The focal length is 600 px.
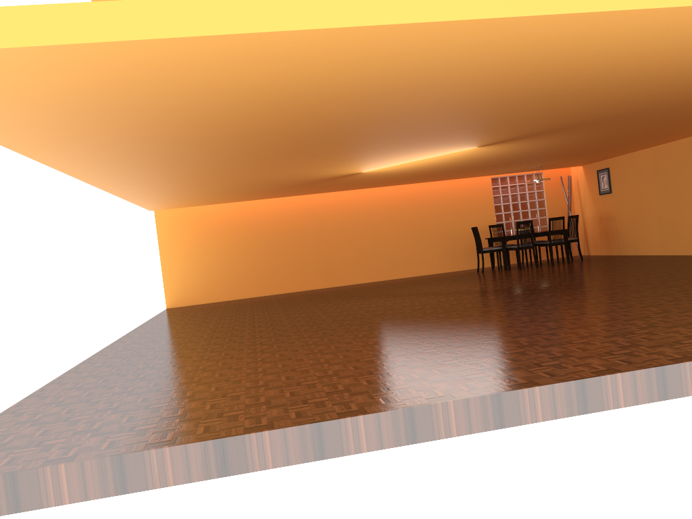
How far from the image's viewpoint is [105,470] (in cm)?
250

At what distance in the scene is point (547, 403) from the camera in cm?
280

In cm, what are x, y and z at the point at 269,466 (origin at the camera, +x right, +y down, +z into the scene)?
(-33, 90, 260)

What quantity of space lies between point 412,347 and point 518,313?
4.69 feet

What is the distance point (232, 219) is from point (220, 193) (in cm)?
209

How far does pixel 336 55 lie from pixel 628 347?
226 centimetres

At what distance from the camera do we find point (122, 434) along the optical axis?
281cm

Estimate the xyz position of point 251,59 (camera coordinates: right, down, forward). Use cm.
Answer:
(-46, -98, 292)

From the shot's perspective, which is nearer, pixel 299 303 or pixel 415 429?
pixel 415 429

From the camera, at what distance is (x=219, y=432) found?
267 centimetres

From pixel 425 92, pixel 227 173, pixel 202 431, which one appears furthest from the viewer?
pixel 227 173

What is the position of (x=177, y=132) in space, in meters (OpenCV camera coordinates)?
(-1.22, -0.92, 4.34)

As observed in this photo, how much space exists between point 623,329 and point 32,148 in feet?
14.0

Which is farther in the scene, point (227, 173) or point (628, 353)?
point (227, 173)

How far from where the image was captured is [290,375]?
370cm

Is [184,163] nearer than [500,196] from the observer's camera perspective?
Yes

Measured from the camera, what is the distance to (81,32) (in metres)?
2.47

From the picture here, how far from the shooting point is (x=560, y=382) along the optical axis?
281 centimetres

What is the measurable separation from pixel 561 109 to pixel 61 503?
4723 mm

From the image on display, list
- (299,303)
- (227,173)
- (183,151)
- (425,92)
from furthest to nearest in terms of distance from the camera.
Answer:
(299,303) → (227,173) → (183,151) → (425,92)

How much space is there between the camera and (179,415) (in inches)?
119

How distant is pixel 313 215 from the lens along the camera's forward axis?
1106 cm

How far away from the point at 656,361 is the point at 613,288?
3332 mm
